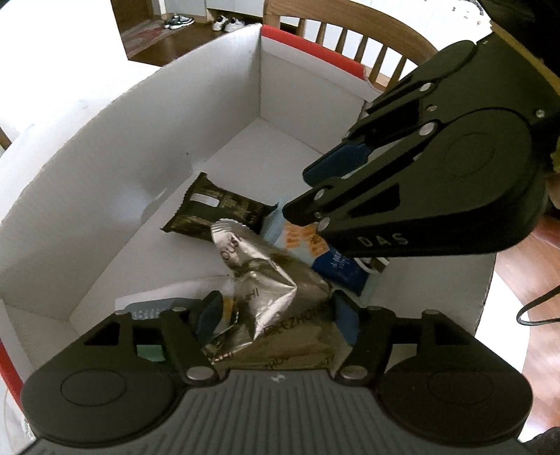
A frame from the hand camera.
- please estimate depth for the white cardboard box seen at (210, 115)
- I'd estimate 7.4in.
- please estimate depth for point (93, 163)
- I'd estimate 4.7in.
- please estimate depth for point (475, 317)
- I'd estimate 3.2in.
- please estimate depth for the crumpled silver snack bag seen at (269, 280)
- I'd estimate 4.8in.
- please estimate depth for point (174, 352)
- I'd estimate 2.6in.
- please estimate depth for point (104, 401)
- I'd estimate 1.5in.
